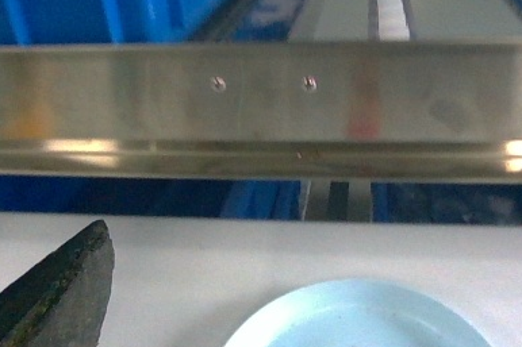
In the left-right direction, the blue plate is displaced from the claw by 0.05 m to the right.
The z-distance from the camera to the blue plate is 0.35 m.
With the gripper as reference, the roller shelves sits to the right.
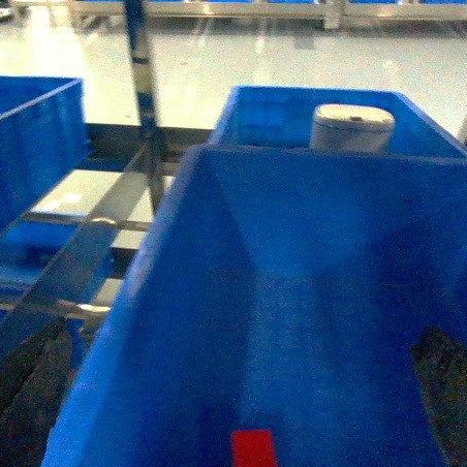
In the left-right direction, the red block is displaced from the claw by 0.03 m to the right.
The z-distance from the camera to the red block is 0.31 m.
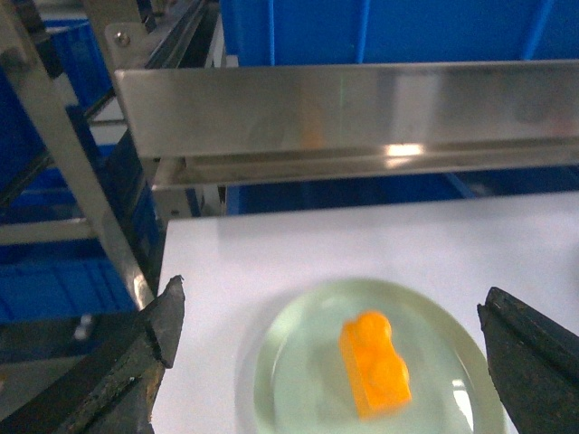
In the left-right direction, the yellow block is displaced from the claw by 0.04 m to the right.
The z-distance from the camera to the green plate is 0.29 m.
